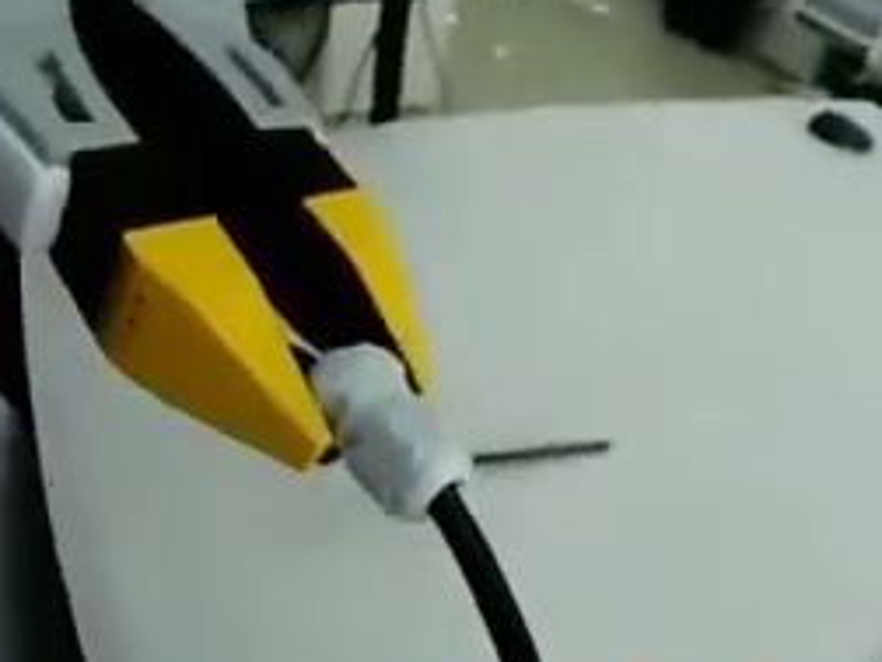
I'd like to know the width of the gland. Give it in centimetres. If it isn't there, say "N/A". 1.6 centimeters or so.
